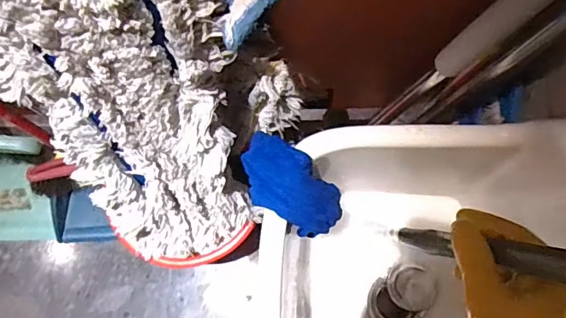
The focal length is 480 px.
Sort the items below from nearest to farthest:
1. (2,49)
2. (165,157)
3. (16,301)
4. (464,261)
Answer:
(464,261) < (2,49) < (165,157) < (16,301)

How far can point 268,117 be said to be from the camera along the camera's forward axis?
34.35 inches

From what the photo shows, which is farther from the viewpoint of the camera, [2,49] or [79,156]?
[79,156]

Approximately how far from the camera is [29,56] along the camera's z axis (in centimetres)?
49.5

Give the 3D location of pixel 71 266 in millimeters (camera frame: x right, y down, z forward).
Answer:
(-528, 268, 1197)

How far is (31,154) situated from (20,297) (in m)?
0.353

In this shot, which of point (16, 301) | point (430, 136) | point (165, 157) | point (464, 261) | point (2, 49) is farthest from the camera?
point (16, 301)

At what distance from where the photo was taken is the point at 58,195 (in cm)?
116.5

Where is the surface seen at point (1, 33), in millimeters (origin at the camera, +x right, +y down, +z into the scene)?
(-273, -122, 466)

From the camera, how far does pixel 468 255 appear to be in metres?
0.363

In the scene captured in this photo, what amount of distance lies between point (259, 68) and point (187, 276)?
0.629 metres

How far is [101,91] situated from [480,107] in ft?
1.832

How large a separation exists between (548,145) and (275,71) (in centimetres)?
41.6

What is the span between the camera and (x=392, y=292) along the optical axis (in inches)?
33.52

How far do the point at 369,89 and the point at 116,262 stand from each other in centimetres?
75.0

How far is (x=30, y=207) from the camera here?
1.223 meters

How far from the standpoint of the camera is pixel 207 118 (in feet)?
2.108

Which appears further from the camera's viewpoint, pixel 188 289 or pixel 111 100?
pixel 188 289

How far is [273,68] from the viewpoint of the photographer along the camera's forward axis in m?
0.784

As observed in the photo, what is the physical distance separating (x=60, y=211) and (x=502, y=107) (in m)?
1.009

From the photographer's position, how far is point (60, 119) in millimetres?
595

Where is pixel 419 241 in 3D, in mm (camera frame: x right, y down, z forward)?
(153, 92, 536)

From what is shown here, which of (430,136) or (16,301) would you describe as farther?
(16,301)
